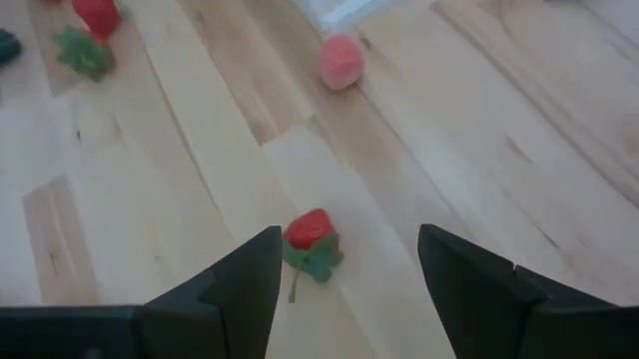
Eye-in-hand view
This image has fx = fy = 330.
(1) How far to the side of the end effector does the red strawberry at 312,225 lie? No need to be exact.
Solution: left: 16 mm
(2) So how far away from us is the red strawberry at 312,225 in this picture? No need to be exact.
Solution: ~167 mm
